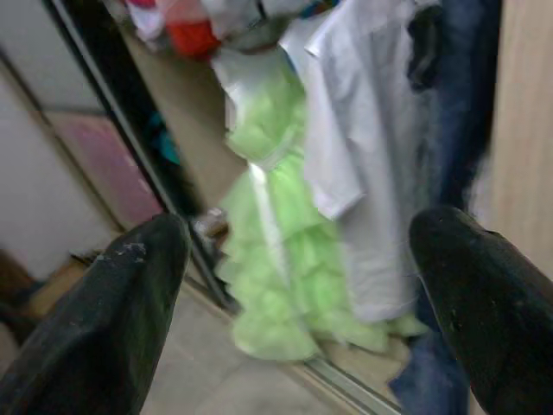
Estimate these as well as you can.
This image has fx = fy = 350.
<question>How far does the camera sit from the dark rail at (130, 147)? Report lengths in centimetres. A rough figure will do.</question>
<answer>It's 78 centimetres away.</answer>
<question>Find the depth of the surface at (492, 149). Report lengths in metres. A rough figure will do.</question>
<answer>I'd say 0.20 metres.</answer>
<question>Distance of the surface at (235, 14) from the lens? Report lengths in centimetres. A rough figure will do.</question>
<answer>The depth is 45 centimetres.</answer>
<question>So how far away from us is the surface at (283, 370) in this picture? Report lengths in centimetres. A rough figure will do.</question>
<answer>Somewhere near 92 centimetres.</answer>
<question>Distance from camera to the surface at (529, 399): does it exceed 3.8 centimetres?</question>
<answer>Yes</answer>
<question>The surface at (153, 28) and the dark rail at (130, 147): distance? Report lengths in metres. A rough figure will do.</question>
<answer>Close to 0.35 metres.</answer>
